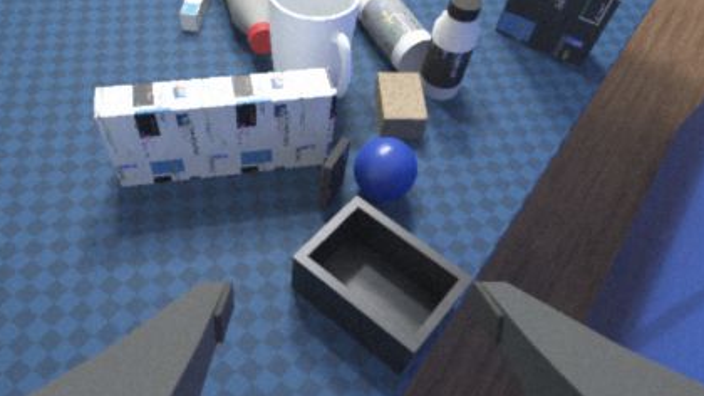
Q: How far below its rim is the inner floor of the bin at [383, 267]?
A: 4.4 cm
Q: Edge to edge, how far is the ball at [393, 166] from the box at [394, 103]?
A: 3.5 cm
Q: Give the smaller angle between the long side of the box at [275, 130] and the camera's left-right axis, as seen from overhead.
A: 13 deg
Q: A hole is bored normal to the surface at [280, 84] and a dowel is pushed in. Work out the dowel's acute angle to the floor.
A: 90 deg
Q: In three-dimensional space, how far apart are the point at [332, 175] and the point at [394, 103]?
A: 12.7 cm
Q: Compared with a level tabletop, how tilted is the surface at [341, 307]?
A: 89 deg
